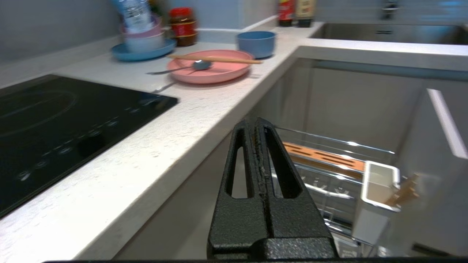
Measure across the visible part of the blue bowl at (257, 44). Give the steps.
True span ~ 9.5 cm
Endpoints: (238, 44), (274, 44)
Span in the image = 274 - 238 = 36 px
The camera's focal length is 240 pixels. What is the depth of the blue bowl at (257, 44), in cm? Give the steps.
Distance from the camera = focal length * true span / span in the image = 240 * 9.5 / 36 = 63.3 cm
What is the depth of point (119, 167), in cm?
28.3
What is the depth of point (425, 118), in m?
0.59
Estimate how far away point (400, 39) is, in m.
0.99
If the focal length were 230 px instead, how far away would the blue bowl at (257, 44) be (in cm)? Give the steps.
Distance from the camera = focal length * true span / span in the image = 230 * 9.5 / 36 = 60.7 cm
